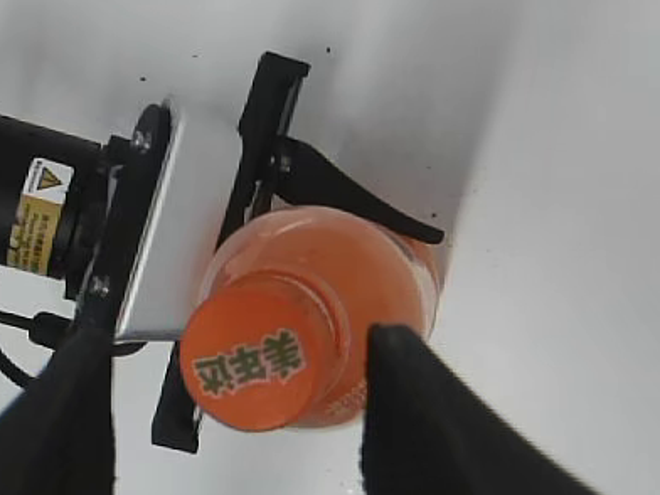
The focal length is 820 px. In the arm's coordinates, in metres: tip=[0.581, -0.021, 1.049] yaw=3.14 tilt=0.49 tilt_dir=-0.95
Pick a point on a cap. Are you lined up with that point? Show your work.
Cap: pixel (268, 354)
Where the gripper would land: (287, 351)
Gap right in the image ~ -0.004 m
Gap up in the image ~ -0.001 m
Image right, in the arm's axes = (cos(yaw), sin(yaw)) = (cos(3.14), sin(3.14)) = (-1.000, 0.002)
Image up, in the arm's axes = (-sin(yaw), cos(yaw)) = (-0.002, -1.000)
Move = gap right * image right + gap up * image up = -0.004 * (-1.000, 0.002) + (-0.001) * (-0.002, -1.000) = (0.004, 0.001) m
New position = tip + move = (0.581, -0.021) + (0.004, 0.001) = (0.585, -0.020) m
Length of the move = sqrt(0.004**2 + 0.001**2) = 0.004 m
Lined up (within 0.02 m)? 0.004 < 0.02, so yes
